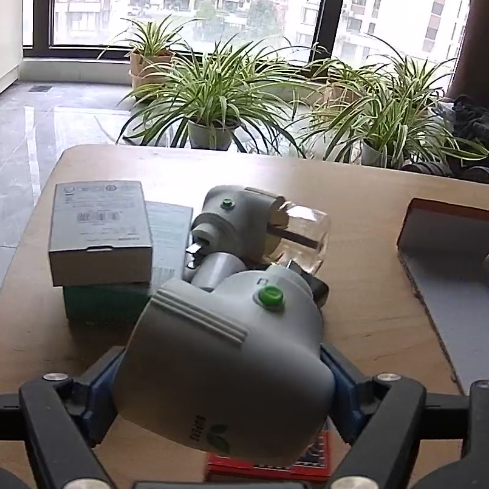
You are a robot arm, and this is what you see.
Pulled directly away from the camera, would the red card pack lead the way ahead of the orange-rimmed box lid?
no

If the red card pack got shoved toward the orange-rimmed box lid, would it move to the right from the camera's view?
yes

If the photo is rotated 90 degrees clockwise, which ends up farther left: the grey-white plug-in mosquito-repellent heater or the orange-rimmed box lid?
the grey-white plug-in mosquito-repellent heater

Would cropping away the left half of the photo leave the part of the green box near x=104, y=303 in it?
no

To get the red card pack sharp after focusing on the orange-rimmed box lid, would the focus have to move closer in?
yes

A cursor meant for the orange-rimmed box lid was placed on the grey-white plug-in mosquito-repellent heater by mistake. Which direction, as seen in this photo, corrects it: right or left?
right

